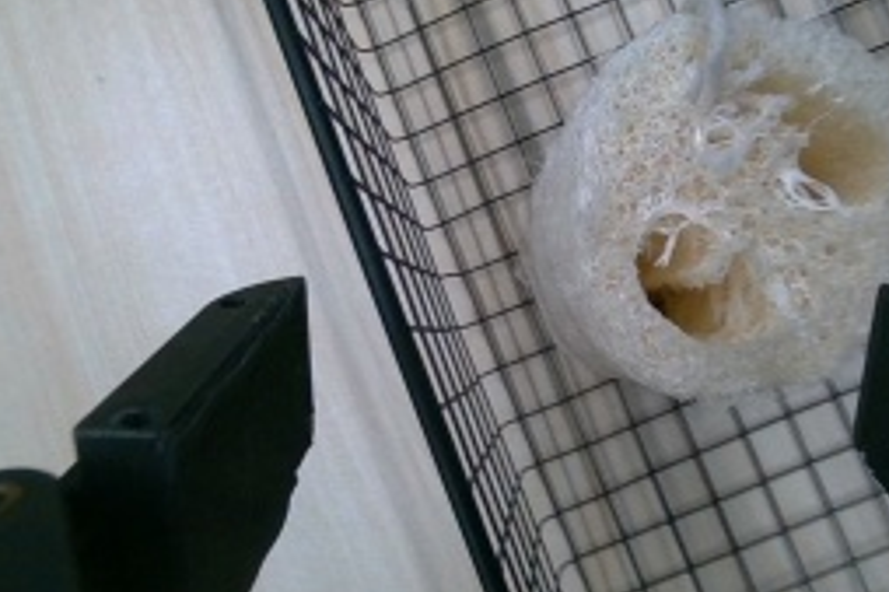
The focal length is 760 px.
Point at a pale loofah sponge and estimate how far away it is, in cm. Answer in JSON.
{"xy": [736, 180], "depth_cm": 11.8}
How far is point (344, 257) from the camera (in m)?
0.205
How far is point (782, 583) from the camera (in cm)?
19.3
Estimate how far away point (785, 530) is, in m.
0.193
